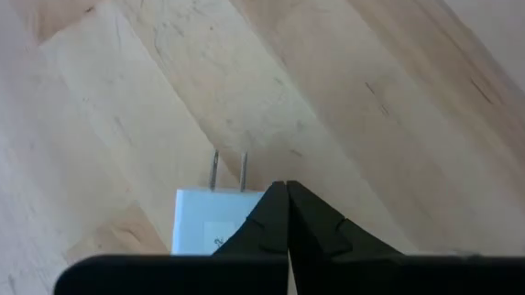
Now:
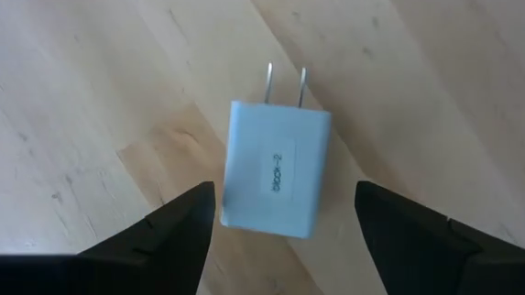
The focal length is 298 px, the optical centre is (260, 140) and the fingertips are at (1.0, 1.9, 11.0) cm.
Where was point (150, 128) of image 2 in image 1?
[95, 228]
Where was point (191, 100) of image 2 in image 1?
[134, 198]
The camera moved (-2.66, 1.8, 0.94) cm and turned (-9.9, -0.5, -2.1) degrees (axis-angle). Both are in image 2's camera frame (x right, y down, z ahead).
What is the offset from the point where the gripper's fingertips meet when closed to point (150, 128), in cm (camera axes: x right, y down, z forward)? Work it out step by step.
Same point in image 1: (95, 228)
Lens distortion: small
Corrected for the turn = (95, 228) rotated by (9.9, 0.5, 2.1) degrees = (102, 168)
Parallax in x = 102 - 150 = -48 px
Pixels from centre = 102 - 260 = -158 px
Depth = (focal length × move right - pixels from centre × move ahead) / parallax = (298 × (-2.66) - (-158) × 0.94) / (-48) = (-792.68 - (-148.52)) / (-48) = -644.16 / (-48) = 13.4 cm
Right of the camera = (x - centre x) × depth / focal length = (150 - 260) × 13.4 / 298 = -4.9 cm
Down from the camera = (y - centre y) × depth / focal length = (128 - 140) × 13.4 / 298 = -0.5 cm
Offset = (right, down, depth) - fingertips = (-4.9, -0.5, 13.4) - (1.0, 1.9, 11.0) = (-5.9, -2.4, 2.4) cm
Between the fingers? no
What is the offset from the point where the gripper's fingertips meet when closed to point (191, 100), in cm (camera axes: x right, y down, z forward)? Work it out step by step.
Same point in image 1: (134, 198)
Lens distortion: small
Corrected for the turn = (134, 198) rotated by (9.9, 0.5, 2.1) degrees = (138, 141)
Parallax in x = 138 - 191 = -53 px
Pixels from centre = 138 - 260 = -122 px
Depth = (focal length × move right - pixels from centre × move ahead) / parallax = (298 × (-2.66) - (-122) × 0.94) / (-53) = (-792.68 - (-114.68)) / (-53) = -678 / (-53) = 12.8 cm
Right of the camera = (x - centre x) × depth / focal length = (191 - 260) × 12.8 / 298 = -3.0 cm
Down from the camera = (y - centre y) × depth / focal length = (100 - 140) × 12.8 / 298 = -1.7 cm
Offset = (right, down, depth) - fingertips = (-3.0, -1.7, 12.8) - (1.0, 1.9, 11.0) = (-4.0, -3.6, 1.8) cm
Between the fingers? no
